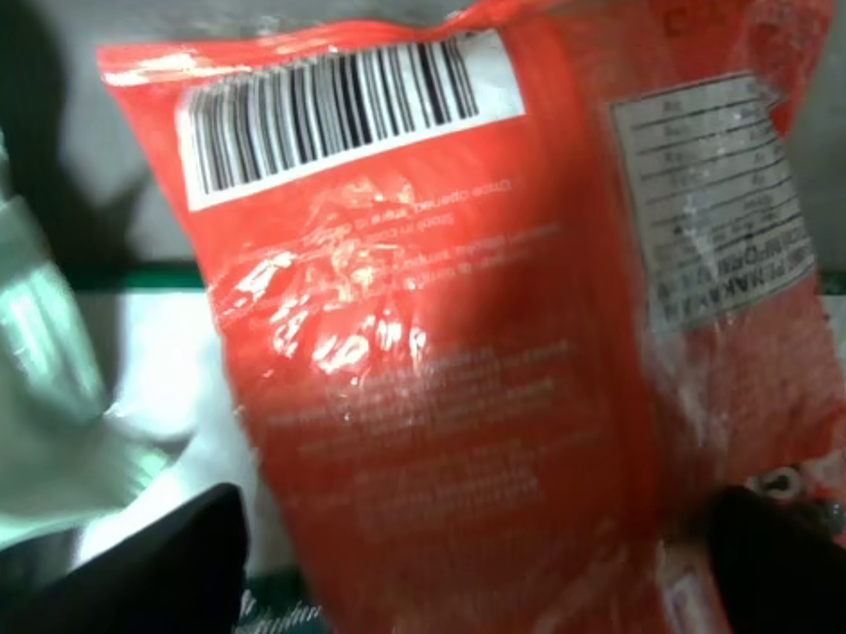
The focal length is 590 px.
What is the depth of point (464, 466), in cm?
7.7
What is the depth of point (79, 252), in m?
0.095
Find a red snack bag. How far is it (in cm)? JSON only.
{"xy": [482, 194], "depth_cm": 7.4}
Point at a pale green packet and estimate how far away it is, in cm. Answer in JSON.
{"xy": [15, 464], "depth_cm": 7.8}
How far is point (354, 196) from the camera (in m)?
0.074
